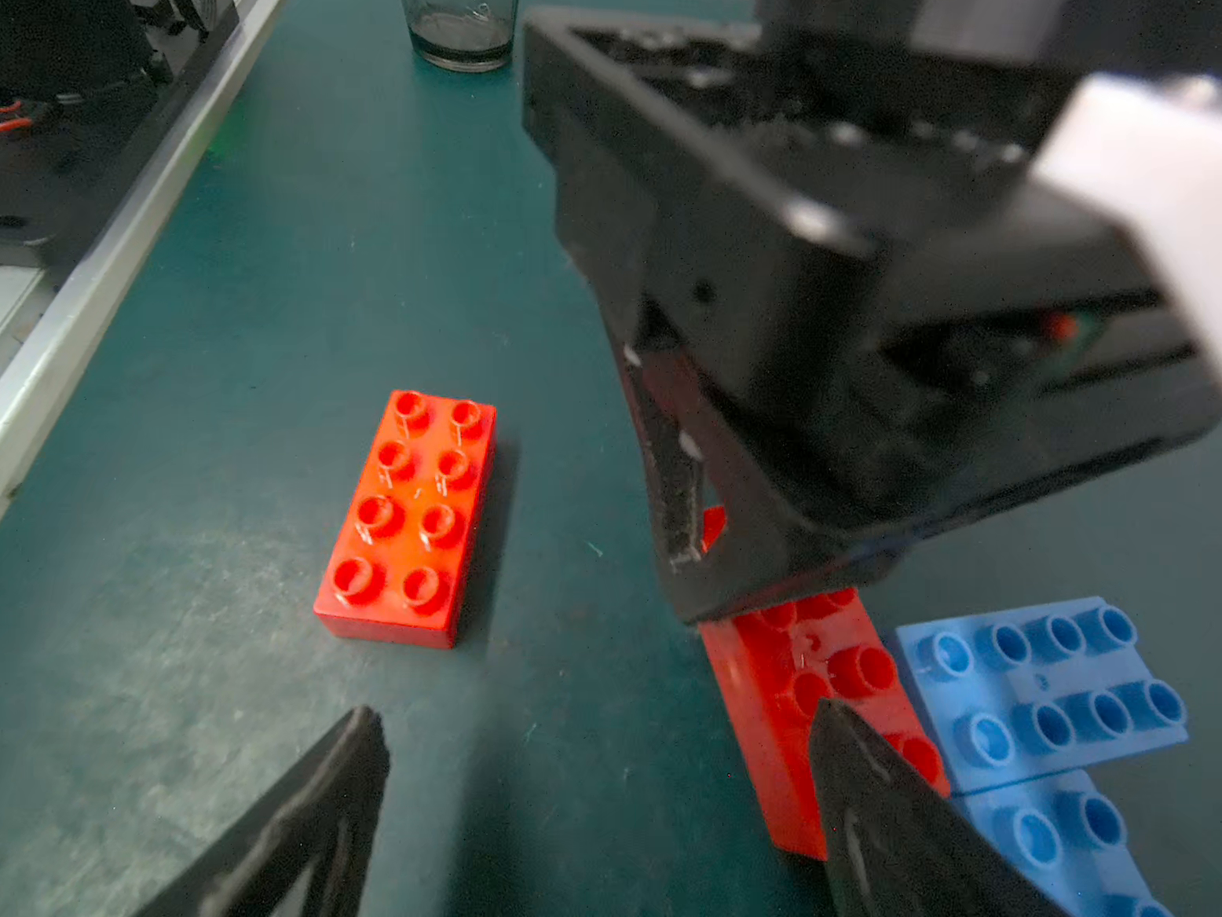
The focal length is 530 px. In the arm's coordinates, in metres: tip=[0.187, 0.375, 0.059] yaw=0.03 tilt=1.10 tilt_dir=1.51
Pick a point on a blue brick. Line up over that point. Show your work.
Blue brick: at (1037, 695)
Where the gripper would land: (543, 775)
Gap right in the picture ≈ 0.116 m
Gap up in the picture ≈ 0.015 m
Picture right, in the arm's axes = (cos(yaw), sin(yaw)) = (cos(0.03), sin(0.03)) = (1.000, 0.030)
Picture up, in the arm's axes = (-sin(yaw), cos(yaw)) = (-0.030, 1.000)
Move = gap right * picture right + gap up * picture up = 0.116 * (1.000, 0.030) + 0.015 * (-0.030, 1.000) = (0.116, 0.018) m
Goal = tip + move = (0.187, 0.375) + (0.116, 0.018) = (0.303, 0.393) m
Length of the move = sqrt(0.116^2 + 0.018^2) = 0.117 m
Already lined up (within 0.02 m)? 0.117 >= 0.02, so no
